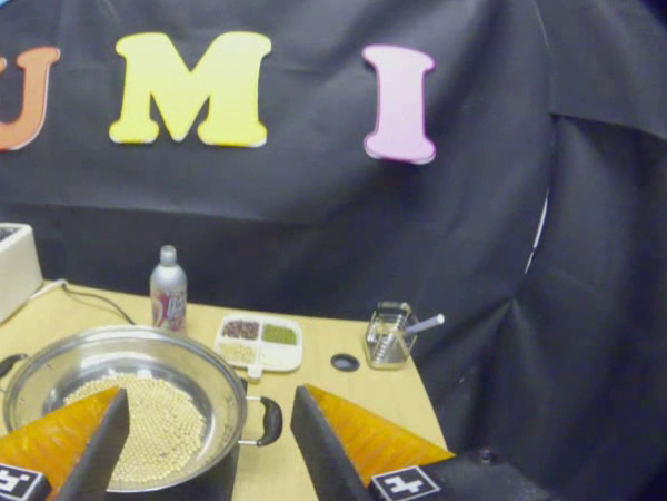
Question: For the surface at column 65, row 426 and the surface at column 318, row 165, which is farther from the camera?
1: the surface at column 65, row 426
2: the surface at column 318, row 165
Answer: 2

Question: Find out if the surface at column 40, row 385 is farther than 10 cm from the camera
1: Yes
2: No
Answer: 1

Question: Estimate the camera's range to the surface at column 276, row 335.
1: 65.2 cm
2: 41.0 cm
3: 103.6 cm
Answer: 1

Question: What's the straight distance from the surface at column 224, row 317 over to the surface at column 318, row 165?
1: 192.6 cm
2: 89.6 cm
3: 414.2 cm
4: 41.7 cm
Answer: 4

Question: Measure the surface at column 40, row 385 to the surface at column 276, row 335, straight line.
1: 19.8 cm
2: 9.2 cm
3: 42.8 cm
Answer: 3

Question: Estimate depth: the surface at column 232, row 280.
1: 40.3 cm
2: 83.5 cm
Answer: 2

